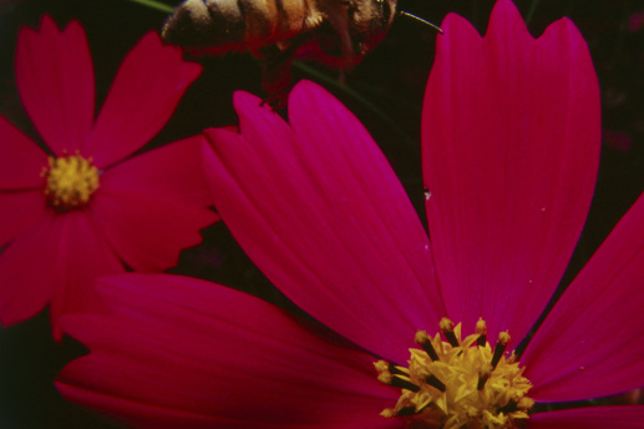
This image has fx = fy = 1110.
(1) If I'm looking through this camera, how far away is the flower disc florets at pixel (x=461, y=393)?
Solution: 8.7 cm
(2) Report the depth value at the point at (x=432, y=225).
Solution: 9.5 cm
(3) How far away does the point at (x=275, y=163) sit from the point where this was shot?
Solution: 9.3 cm
(4) Taking depth into account, what's the distance between the flower disc florets at pixel (x=461, y=393) and the point at (x=275, y=163)?
Solution: 2.4 cm
(5) Let me know the depth of the point at (x=312, y=135).
Solution: 9.5 cm
(6) How far is the point at (x=537, y=54) from where the picture was taken?
Solution: 9.4 cm
(7) How much is the distance from the point at (x=432, y=225) to the point at (x=537, y=54)?
Solution: 1.7 cm
